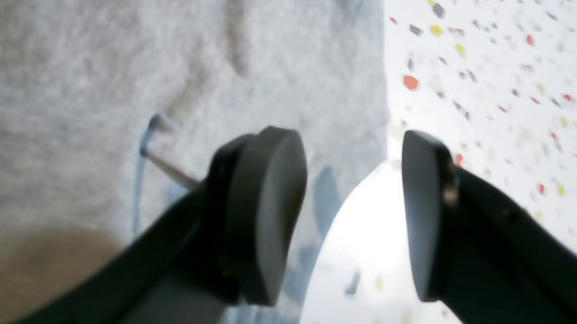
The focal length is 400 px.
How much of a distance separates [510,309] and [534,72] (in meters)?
0.33

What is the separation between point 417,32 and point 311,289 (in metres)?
0.20

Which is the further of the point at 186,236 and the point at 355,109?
the point at 355,109

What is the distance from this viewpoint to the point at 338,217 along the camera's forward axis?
0.21m

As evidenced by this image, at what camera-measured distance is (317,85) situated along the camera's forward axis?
231 mm

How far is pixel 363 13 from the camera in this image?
26.2cm

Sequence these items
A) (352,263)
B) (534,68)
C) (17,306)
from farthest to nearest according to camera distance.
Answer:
(534,68), (352,263), (17,306)

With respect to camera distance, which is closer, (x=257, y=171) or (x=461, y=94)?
(x=257, y=171)

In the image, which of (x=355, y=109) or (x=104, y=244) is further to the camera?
(x=355, y=109)

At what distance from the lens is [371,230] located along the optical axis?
8.59 inches

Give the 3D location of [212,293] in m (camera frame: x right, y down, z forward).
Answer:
(-0.016, 0.029, 0.089)

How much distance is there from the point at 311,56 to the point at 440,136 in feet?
0.33

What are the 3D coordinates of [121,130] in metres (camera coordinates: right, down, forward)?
(-0.070, -0.013, 0.181)

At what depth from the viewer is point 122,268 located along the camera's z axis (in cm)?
7.2

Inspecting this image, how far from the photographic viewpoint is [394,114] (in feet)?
0.81

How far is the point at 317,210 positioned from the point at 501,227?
0.14m

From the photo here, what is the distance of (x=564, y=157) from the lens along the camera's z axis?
310 mm

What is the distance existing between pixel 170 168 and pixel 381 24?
171 mm

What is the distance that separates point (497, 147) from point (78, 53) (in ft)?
0.86

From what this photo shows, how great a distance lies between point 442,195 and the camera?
83 mm

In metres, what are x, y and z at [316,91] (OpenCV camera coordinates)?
(0.017, -0.040, 0.230)

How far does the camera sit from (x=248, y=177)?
0.09 m

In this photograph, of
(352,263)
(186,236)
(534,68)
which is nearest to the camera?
(186,236)
